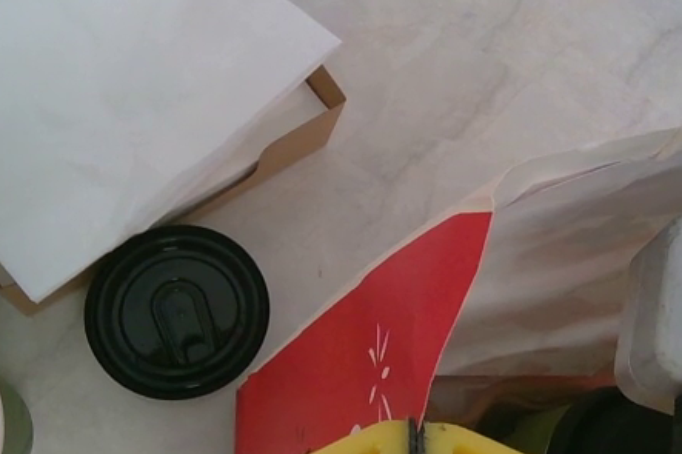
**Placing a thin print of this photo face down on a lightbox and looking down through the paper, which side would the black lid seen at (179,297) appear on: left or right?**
Right

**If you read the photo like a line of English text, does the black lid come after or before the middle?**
Before

